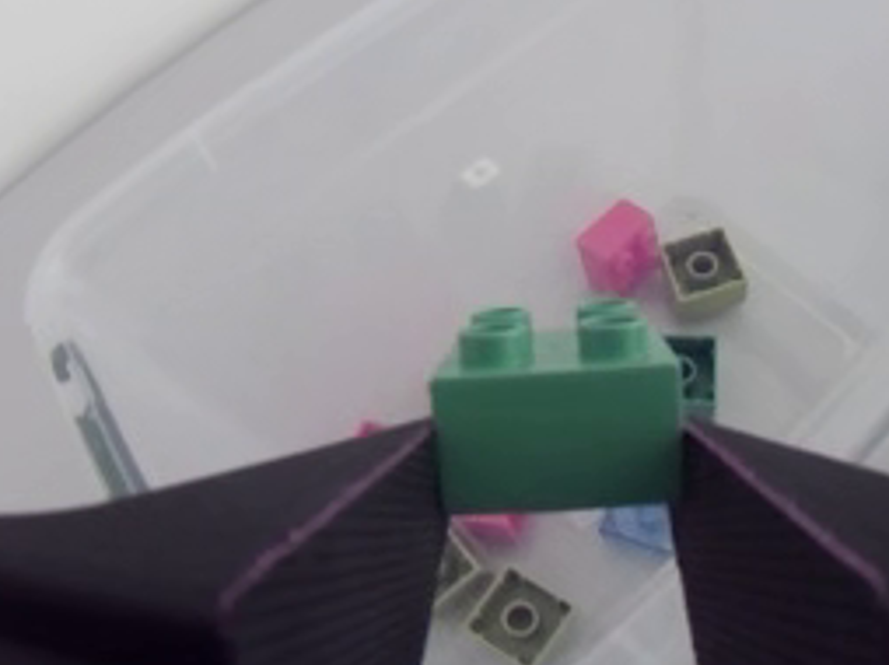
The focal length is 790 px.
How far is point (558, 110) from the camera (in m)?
0.307
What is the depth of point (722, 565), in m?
0.076
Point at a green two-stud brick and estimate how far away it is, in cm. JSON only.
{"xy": [561, 397], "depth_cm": 9.5}
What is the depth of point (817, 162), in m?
0.325
